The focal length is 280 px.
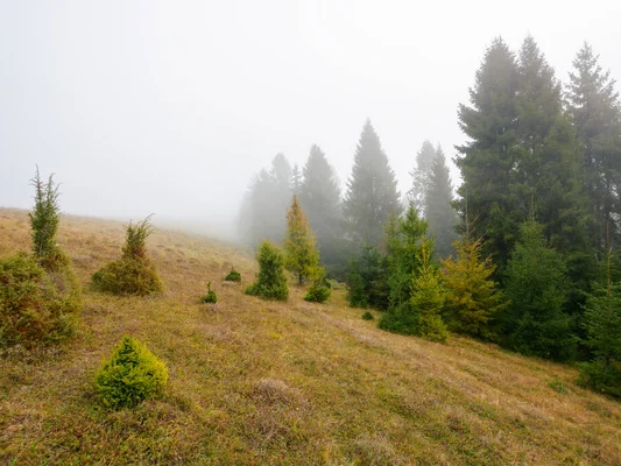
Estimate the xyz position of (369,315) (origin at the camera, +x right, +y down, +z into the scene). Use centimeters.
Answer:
(363, 512, 1773)

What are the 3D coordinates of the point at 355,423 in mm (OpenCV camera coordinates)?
(1015, 4344, 6496)

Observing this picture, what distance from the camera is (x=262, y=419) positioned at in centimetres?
579

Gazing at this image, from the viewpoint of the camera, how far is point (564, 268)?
16354 mm

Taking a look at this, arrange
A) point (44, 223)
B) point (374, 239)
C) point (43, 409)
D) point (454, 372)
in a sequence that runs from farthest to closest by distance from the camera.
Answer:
point (374, 239)
point (454, 372)
point (44, 223)
point (43, 409)

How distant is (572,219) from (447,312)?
35.2 feet

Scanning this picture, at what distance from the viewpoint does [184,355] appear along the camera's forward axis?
7.86 meters

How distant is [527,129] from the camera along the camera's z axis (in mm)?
21172

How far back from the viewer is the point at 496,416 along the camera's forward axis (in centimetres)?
809

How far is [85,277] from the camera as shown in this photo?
1277cm

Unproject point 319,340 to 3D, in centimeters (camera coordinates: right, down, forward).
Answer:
(34, 428, 1127)

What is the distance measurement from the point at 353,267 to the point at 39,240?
18.6m

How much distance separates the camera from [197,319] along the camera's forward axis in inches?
421

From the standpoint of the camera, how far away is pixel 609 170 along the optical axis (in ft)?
71.5

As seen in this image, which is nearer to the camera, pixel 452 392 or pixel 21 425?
pixel 21 425

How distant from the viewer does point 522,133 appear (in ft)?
70.5

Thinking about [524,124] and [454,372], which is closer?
[454,372]

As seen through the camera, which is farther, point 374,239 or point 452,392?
point 374,239

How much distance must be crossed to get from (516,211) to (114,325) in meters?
23.8

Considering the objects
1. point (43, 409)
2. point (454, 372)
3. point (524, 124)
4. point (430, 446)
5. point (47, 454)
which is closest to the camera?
point (47, 454)

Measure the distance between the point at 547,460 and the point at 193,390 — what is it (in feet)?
27.0

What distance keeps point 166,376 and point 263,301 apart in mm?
9849

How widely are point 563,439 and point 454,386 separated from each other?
2.64 m
